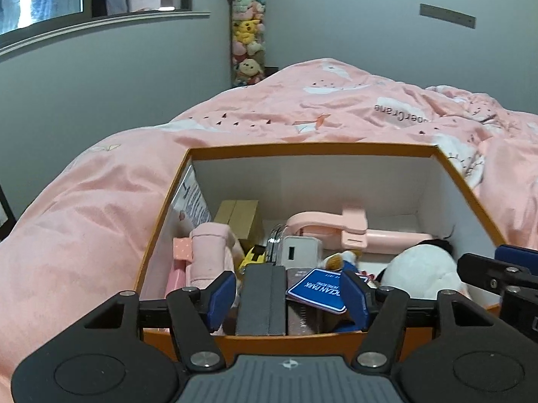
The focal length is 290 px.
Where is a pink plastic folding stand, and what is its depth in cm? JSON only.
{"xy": [349, 227], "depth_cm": 30.7}
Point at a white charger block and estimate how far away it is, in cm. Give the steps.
Position in the image: (301, 250)
Edge pixels: (276, 252), (322, 252)
Size in the image = 322 - 276 = 46 px
Actual size ≈ 4.3 cm
Distance = focal length · actual size / size in the image = 290 · 4.3 / 46 = 27.1 cm
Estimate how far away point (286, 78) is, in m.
0.971
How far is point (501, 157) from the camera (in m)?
0.385
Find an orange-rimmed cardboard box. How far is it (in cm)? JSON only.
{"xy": [472, 200], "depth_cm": 24.7}
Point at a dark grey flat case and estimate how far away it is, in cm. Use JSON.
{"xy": [261, 297], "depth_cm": 20.3}
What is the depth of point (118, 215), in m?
0.241
